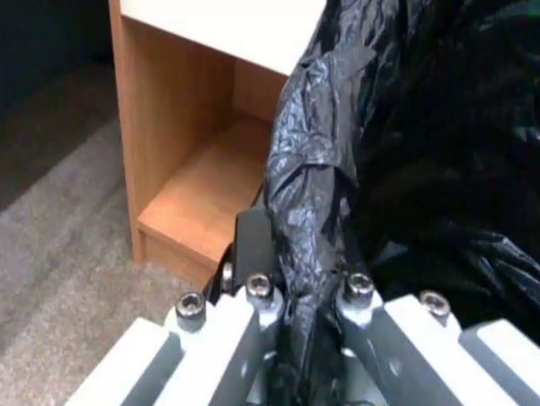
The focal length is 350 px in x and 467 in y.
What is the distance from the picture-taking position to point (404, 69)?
132mm

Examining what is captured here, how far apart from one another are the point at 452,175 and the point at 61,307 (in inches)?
19.05

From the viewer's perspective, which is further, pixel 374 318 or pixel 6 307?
pixel 6 307

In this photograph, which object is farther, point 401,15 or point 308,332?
point 401,15

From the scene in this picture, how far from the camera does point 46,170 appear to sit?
612mm

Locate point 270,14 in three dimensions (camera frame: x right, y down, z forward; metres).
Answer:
(0.000, -0.105, 0.255)

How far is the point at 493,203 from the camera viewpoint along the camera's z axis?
0.188 meters

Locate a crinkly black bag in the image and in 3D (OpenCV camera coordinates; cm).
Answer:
(454, 105), at (8.8, -3.5, 16.7)

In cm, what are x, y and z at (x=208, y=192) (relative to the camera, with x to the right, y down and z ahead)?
(-9.6, -1.2, 53.1)

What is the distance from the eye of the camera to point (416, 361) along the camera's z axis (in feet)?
0.242

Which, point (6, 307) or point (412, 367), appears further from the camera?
point (6, 307)

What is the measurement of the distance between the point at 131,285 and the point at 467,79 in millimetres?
464

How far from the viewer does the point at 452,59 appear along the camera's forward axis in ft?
0.508

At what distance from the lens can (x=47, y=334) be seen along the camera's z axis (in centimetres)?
43.3

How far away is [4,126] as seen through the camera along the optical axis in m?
0.673

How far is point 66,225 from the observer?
0.543 m

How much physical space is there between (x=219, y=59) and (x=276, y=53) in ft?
1.148

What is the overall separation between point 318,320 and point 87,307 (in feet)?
1.535
